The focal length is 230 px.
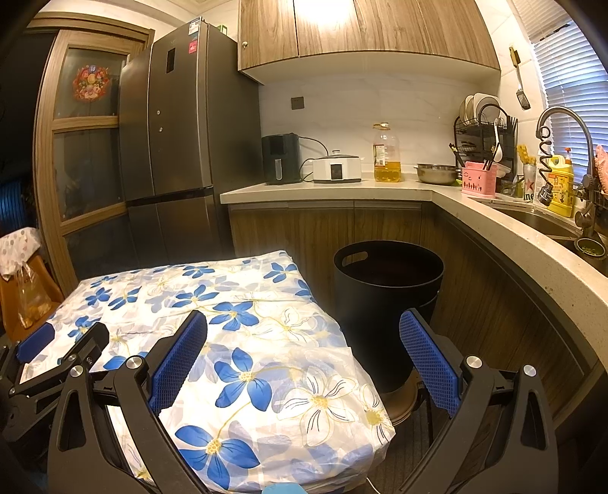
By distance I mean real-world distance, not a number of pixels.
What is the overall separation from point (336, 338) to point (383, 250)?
0.268 m

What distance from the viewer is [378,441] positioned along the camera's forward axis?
18.7 cm

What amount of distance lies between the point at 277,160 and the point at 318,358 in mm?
1169

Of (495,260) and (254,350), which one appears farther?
(495,260)

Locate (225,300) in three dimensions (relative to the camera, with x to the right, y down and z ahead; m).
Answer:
(-0.158, 0.105, 0.456)

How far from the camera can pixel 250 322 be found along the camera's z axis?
1.298 ft

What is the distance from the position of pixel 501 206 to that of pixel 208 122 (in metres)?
1.318

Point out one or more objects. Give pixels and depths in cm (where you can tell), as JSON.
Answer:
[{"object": "air fryer", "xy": [280, 158], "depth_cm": 127.8}, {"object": "black round trash bin", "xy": [388, 300], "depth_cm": 34.9}, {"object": "L-shaped counter", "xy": [475, 205]}]

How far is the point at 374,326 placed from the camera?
0.378 meters

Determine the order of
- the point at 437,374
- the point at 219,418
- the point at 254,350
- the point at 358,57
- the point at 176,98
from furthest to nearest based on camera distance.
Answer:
the point at 358,57 > the point at 176,98 > the point at 254,350 > the point at 219,418 > the point at 437,374

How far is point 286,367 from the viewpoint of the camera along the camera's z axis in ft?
0.973

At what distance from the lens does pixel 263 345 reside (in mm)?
339

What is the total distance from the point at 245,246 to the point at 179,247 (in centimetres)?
37.0

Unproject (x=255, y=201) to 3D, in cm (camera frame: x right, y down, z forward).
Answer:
(-22.1, -22.1, 107.5)

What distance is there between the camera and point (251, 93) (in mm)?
1279

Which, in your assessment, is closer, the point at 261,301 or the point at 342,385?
the point at 342,385

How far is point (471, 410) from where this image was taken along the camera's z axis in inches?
1.69

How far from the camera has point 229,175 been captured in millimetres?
1174
